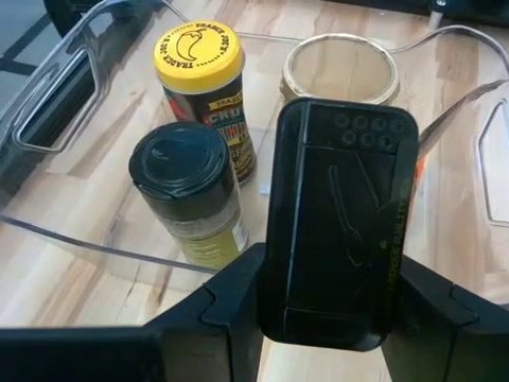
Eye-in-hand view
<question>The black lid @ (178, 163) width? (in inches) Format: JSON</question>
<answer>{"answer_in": 1.6}</answer>
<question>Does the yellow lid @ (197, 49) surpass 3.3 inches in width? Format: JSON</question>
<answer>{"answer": false}</answer>
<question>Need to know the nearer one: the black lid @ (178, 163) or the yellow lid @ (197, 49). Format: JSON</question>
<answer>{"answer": "black lid"}</answer>
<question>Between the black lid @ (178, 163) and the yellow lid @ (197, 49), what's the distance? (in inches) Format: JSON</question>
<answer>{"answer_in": 2.9}</answer>
